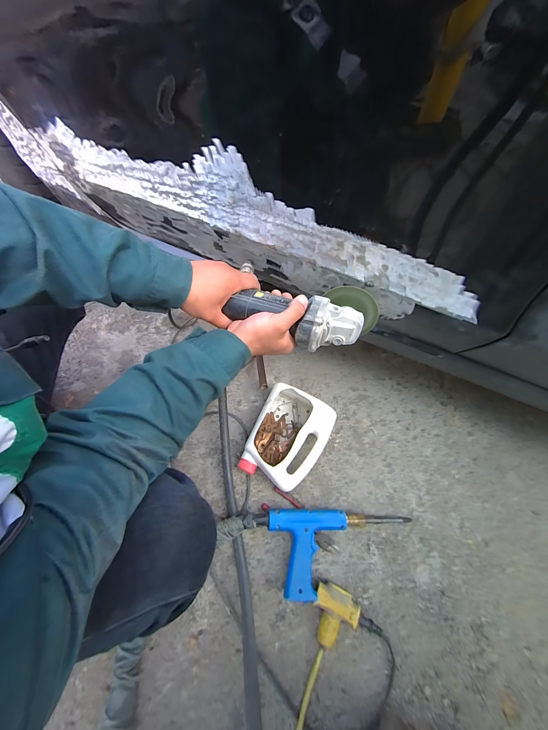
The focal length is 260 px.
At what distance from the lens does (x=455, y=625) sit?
1.717ft

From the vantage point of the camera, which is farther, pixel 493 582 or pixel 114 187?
pixel 493 582

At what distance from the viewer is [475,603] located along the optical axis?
54.0cm

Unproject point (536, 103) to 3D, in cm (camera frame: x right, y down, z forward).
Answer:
(62.3, -62.1, 62.3)

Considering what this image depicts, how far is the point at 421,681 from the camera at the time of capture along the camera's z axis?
49.0 centimetres

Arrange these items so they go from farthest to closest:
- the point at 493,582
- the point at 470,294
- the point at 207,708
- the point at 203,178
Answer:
1. the point at 493,582
2. the point at 207,708
3. the point at 203,178
4. the point at 470,294

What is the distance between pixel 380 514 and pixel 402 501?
6.5 cm

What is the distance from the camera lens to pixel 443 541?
594 mm

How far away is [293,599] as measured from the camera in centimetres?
49.1

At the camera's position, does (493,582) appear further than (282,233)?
Yes

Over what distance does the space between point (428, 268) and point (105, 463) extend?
17.96 inches

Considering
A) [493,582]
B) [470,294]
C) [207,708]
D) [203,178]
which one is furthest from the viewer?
[493,582]

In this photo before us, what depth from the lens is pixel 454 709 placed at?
18.70 inches

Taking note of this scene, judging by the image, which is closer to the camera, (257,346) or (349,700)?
(257,346)

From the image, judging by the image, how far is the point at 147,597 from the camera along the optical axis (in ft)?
0.825

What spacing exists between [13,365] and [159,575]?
247 mm

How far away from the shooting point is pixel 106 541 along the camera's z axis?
0.754 ft

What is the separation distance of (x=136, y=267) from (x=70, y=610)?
320 millimetres

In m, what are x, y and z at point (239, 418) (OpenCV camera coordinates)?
(-0.096, 0.147, 0.721)

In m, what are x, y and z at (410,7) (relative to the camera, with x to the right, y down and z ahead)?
(0.194, -0.509, 0.374)

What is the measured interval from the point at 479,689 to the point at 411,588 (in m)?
0.168

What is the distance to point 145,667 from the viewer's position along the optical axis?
0.474m

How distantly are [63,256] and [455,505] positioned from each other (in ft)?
2.860
